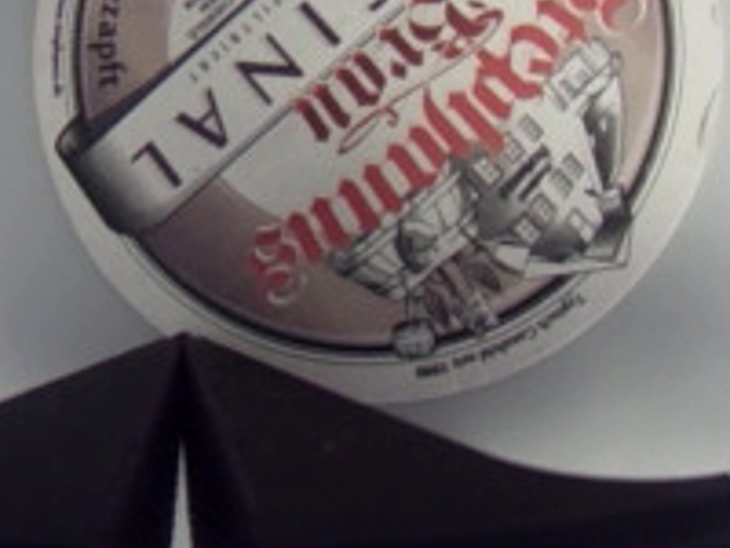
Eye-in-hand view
What's the camera's distance to the surface at <74, 480>? A rough figure will do. -> 7 centimetres.
Depth estimate for the coaster seen at <374, 52>, please. A rough figure will do. -> 11 centimetres.
depth from camera for the surface at <315, 257>
A rough figure will do. -> 11 centimetres.
